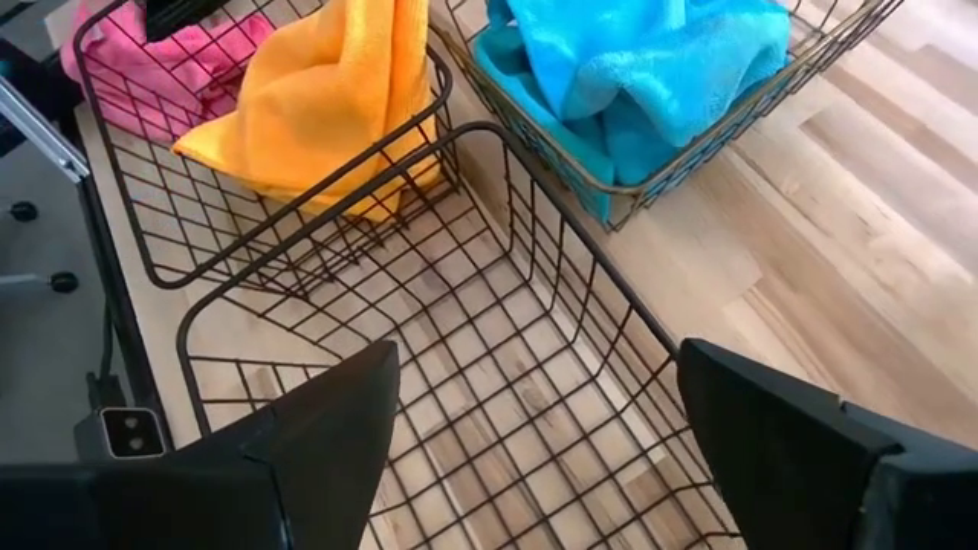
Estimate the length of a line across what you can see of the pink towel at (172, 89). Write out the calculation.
Physical span ≈ 10.5 cm
Endpoints: (168, 142), (177, 33)
Span in pixels = sqrt((177 - 168)^2 + (142 - 33)^2) = 109 px
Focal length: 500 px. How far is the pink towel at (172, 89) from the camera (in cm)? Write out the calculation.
Depth = focal length * physical span / span in pixels = 500 * 10.5 / 109 = 48.2 cm
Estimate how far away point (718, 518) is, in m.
0.301
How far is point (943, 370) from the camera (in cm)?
30.0
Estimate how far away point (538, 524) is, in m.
0.322
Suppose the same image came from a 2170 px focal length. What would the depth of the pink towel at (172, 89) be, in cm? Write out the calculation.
Depth = focal length * physical span / span in pixels = 2170 * 10.5 / 109 = 209.0 cm
